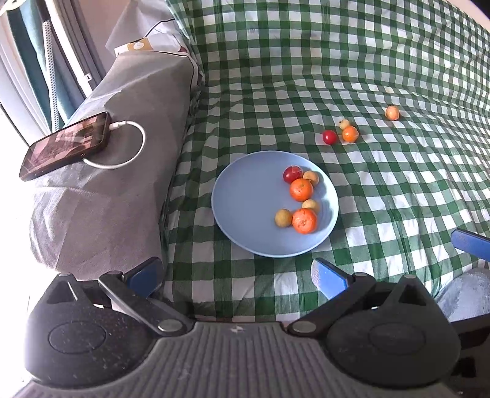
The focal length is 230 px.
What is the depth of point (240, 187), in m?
0.363
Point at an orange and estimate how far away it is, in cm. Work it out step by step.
Position in the image: (302, 188)
Endpoints: (290, 195), (311, 184)
Span in pixels = √((311 - 290)² + (195 - 184)²) = 24 px
Physical span ≈ 3.7 cm
Depth = focal length × physical span / span in pixels = 230 × 3.7 / 24 = 35.5 cm
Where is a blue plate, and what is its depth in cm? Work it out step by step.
Position in the image: (250, 189)
Endpoints: (211, 204), (338, 204)
Span in pixels = 338 - 211 = 127 px
Physical span ≈ 19.0 cm
Depth = focal length × physical span / span in pixels = 230 × 19.0 / 127 = 34.4 cm
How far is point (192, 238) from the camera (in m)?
0.320
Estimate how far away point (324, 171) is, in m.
0.383
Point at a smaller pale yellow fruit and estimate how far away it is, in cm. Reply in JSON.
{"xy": [283, 217], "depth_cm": 31.3}
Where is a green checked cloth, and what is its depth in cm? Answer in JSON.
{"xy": [290, 68], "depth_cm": 54.6}
